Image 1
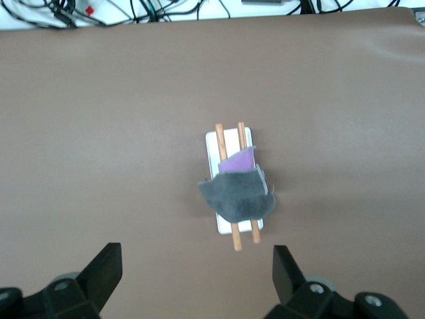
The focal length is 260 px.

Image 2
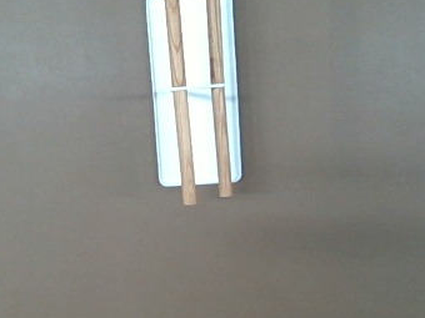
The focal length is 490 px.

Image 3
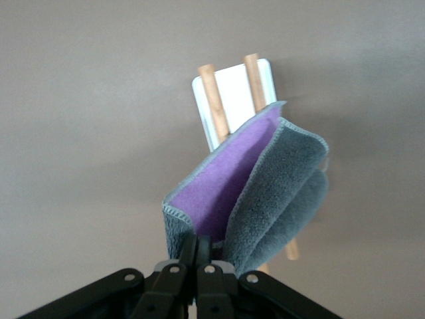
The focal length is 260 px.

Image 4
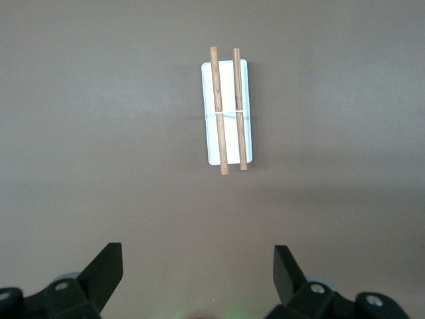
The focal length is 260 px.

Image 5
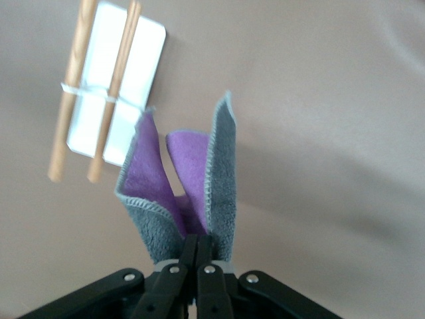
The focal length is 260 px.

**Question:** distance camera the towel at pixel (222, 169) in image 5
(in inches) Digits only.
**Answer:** 6.6

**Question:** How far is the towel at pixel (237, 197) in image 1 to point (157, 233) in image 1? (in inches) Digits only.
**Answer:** 10.0

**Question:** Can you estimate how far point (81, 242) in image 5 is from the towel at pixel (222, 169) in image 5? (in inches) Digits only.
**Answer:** 17.8

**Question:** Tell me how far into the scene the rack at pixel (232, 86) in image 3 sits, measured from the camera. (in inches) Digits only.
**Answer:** 13.6

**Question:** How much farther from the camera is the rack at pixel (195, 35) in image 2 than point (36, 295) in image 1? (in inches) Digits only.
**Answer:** 18.9

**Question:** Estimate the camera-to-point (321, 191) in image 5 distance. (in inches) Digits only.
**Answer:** 19.7

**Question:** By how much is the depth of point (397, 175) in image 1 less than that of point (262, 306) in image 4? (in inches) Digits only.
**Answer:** 3.7

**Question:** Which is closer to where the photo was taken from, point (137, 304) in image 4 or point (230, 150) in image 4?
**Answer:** point (230, 150) in image 4

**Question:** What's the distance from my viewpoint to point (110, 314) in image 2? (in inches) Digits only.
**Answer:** 25.4

